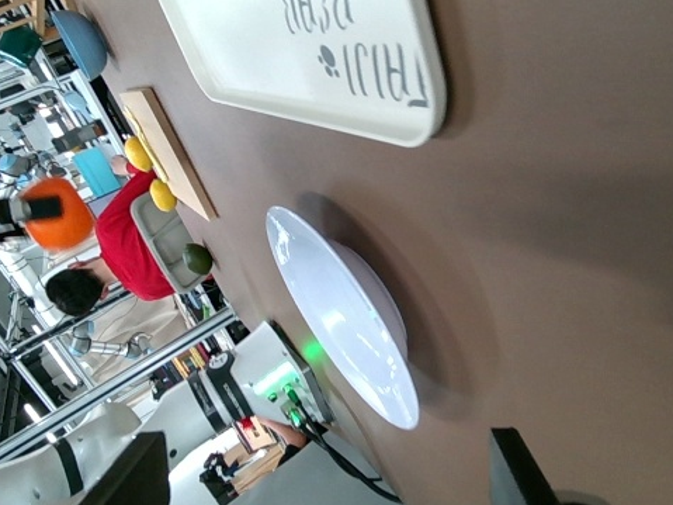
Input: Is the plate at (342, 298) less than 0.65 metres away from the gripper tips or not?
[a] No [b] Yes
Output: b
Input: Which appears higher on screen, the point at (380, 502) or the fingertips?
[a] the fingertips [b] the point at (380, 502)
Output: a
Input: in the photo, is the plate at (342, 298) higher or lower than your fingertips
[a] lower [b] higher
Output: b
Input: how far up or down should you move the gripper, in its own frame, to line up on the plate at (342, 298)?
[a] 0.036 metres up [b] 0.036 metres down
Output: b
